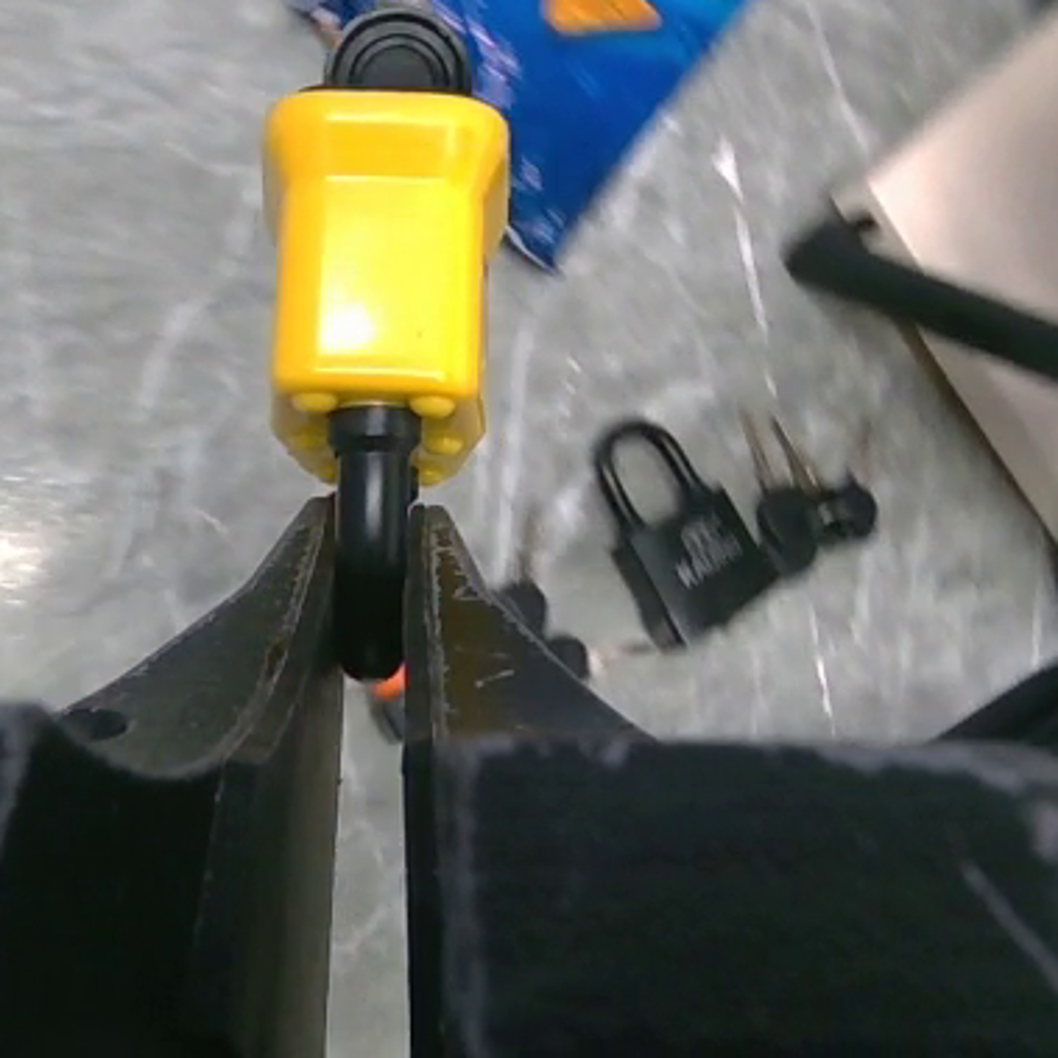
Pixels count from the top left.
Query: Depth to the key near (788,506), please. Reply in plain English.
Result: The z-distance from the camera to the key near (788,506) is 46.7 cm.
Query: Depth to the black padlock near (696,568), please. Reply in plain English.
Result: The z-distance from the camera to the black padlock near (696,568) is 42.3 cm.
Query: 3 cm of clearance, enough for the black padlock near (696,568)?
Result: no
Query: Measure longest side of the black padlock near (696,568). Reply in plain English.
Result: In real life, the black padlock near (696,568) is about 8.6 cm long.
